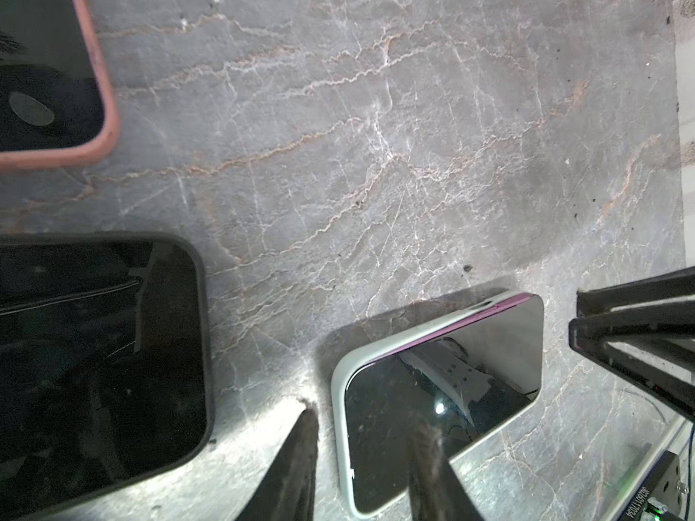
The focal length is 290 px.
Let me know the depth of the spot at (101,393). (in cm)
~9.0 centimetres
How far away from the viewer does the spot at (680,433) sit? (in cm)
~34.3 centimetres
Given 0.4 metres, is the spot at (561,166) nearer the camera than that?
yes
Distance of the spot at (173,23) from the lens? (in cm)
~10.5 centimetres
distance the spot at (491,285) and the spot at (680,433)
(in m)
~0.401 metres
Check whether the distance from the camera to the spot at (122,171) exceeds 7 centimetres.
yes
